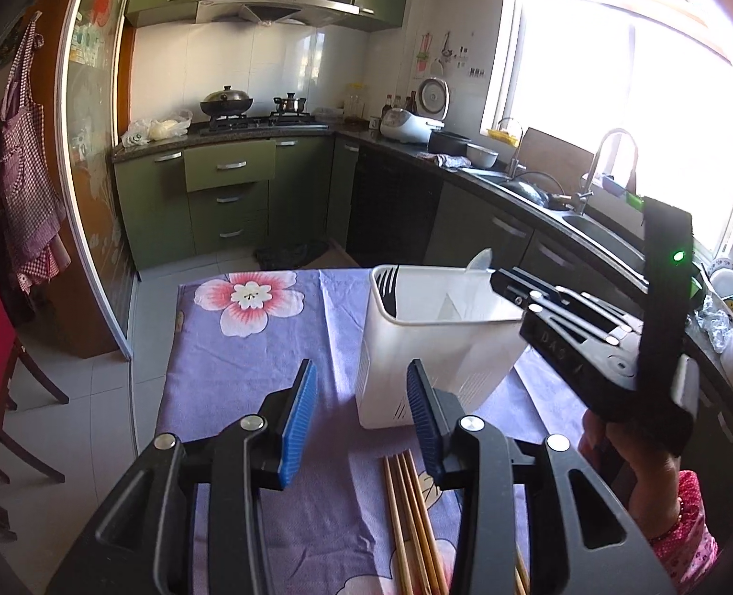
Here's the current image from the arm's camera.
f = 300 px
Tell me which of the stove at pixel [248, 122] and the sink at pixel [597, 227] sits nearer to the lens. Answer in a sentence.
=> In the comparison between the stove at pixel [248, 122] and the sink at pixel [597, 227], the closer to the camera is the sink.
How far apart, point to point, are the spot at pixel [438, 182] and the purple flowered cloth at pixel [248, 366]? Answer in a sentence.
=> Between the spot at pixel [438, 182] and the purple flowered cloth at pixel [248, 366], the distance is 968 millimeters.
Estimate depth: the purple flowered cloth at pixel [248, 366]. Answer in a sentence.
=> The purple flowered cloth at pixel [248, 366] lies at roughly 316 millimeters from the camera.
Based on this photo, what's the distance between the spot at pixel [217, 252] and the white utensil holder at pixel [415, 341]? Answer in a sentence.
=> The vector from the spot at pixel [217, 252] to the white utensil holder at pixel [415, 341] has a length of 1777 millimeters.
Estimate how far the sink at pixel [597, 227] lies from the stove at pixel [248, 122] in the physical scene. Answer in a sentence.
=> The straight-line distance between the stove at pixel [248, 122] and the sink at pixel [597, 227] is 1909 millimeters.
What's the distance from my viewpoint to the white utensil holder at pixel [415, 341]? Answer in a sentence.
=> The white utensil holder at pixel [415, 341] has a depth from the camera of 191 millimeters.
